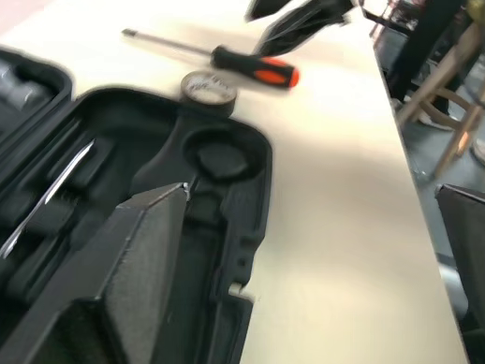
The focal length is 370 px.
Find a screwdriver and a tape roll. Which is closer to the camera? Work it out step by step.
Screwdriver: pixel (271, 72), depth ~ 35.3 cm
Tape roll: pixel (205, 91), depth ~ 30.2 cm
Compare the depths: 30.2 < 35.3
Closer to the camera: tape roll
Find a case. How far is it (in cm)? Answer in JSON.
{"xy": [143, 362], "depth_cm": 7.2}
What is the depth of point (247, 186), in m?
0.241
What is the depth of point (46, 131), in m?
0.214
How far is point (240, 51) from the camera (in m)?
0.377
